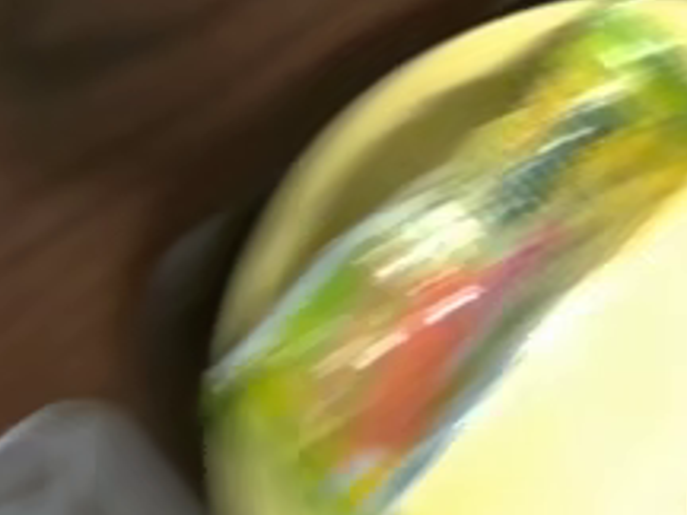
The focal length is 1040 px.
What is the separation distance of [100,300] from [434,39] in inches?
4.24

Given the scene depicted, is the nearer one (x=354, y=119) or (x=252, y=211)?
(x=354, y=119)

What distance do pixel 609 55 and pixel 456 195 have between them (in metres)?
0.047

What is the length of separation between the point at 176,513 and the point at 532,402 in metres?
0.089

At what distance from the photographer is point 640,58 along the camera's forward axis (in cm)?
23.3

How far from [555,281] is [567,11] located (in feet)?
0.204

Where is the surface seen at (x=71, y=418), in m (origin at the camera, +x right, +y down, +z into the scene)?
(-0.067, 0.039, 0.257)

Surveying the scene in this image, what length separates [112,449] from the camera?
25.4cm

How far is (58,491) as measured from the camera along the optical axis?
251mm

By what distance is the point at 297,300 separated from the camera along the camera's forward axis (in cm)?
23.3

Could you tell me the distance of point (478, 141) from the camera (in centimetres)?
23.5

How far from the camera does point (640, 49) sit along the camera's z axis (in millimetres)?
233

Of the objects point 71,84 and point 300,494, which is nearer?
point 300,494

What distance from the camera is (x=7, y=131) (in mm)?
269

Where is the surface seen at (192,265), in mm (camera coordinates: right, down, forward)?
(-38, 2, 261)

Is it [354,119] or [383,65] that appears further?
[383,65]

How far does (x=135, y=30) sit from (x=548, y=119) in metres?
0.111

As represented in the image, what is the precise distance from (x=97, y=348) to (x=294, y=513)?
6.7 cm

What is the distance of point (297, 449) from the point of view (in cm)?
23.0

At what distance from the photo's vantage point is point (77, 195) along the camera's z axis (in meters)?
0.266

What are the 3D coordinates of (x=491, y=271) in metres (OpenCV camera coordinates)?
(0.033, 0.003, 0.235)
